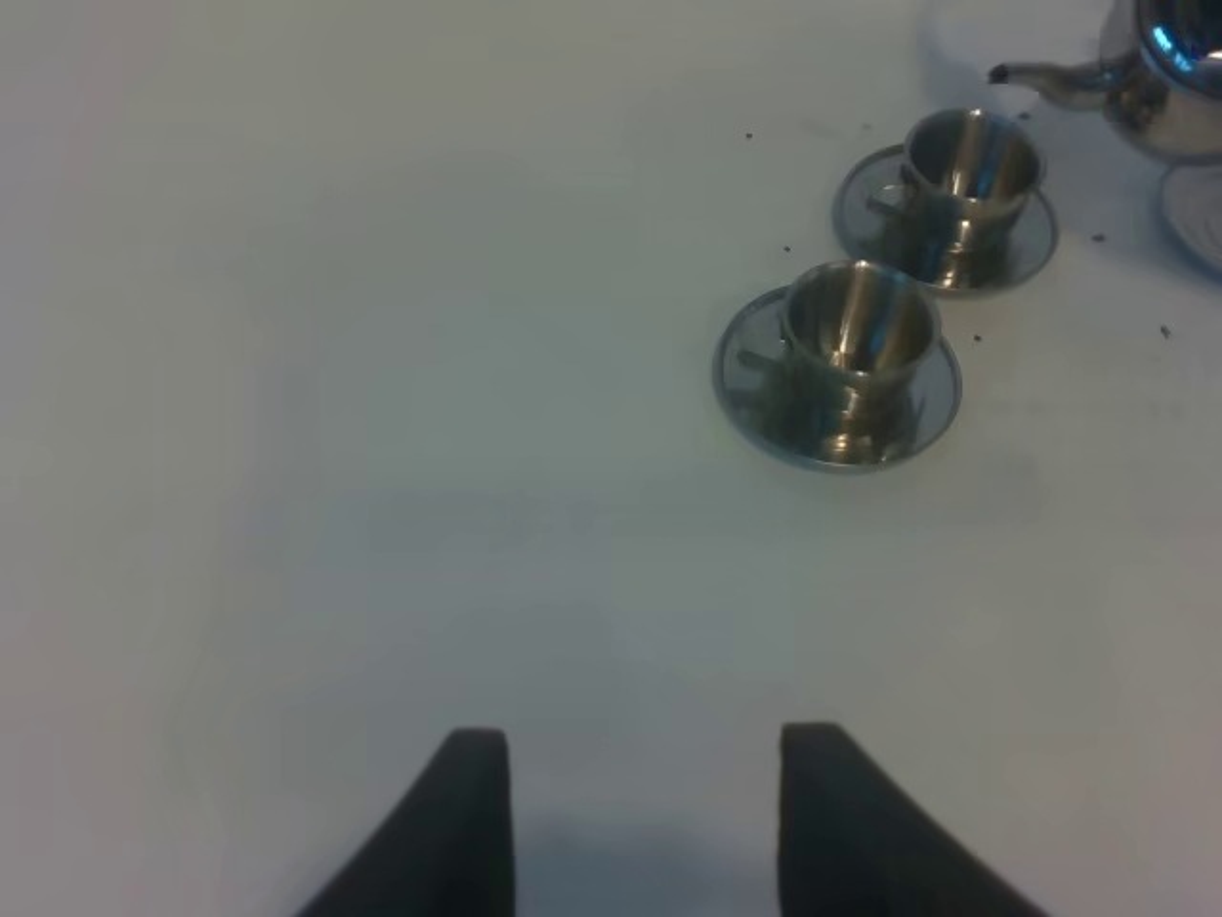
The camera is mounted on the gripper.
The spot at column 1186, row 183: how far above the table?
0.6 in
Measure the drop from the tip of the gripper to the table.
9.3 in
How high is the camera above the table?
14.0 in
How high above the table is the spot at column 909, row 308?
1.9 in
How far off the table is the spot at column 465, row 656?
0.0 in
